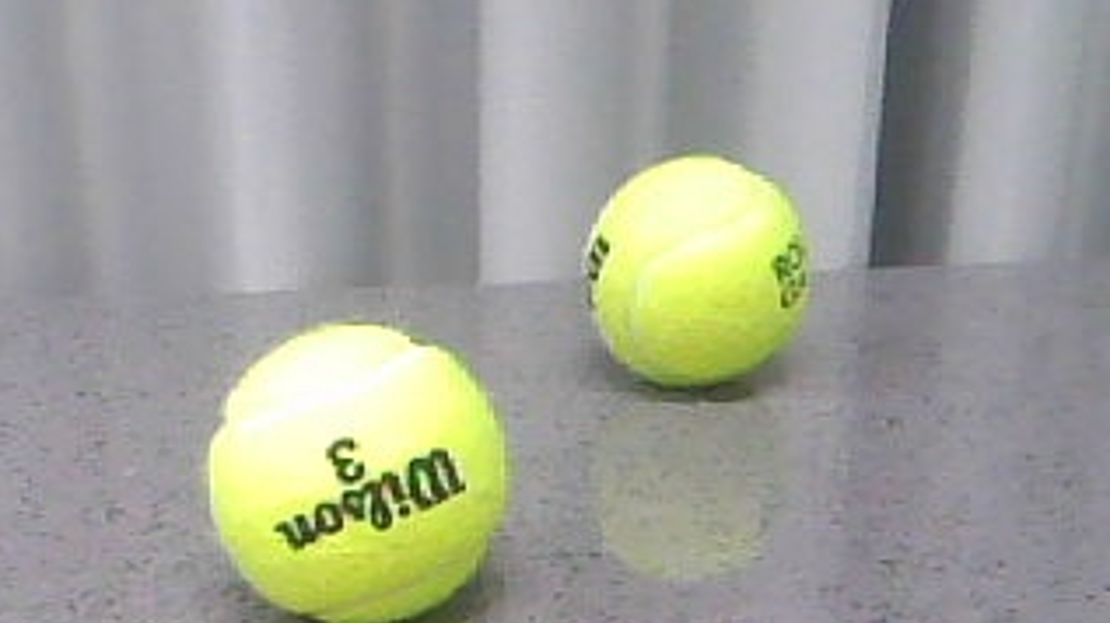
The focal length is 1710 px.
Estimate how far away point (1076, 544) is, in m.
0.426
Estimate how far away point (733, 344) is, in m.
0.522
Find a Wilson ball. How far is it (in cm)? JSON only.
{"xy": [362, 470], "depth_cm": 37.8}
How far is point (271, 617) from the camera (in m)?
0.422
